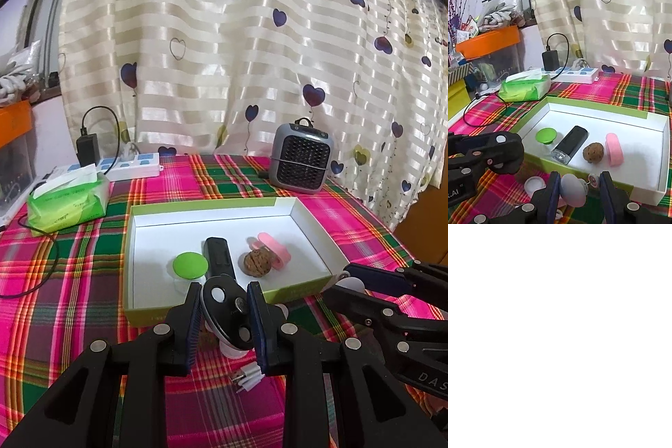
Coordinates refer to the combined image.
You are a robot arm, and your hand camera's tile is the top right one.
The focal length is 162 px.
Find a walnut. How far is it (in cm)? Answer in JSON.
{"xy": [593, 152], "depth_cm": 21.5}
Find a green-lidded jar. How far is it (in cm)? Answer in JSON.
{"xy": [545, 134], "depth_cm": 24.3}
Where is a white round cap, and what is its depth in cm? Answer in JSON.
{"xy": [534, 185], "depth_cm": 19.1}
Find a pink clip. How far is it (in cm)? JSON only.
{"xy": [613, 152], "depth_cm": 21.4}
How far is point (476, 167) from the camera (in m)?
0.099
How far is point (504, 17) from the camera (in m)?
0.406
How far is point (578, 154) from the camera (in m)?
0.246
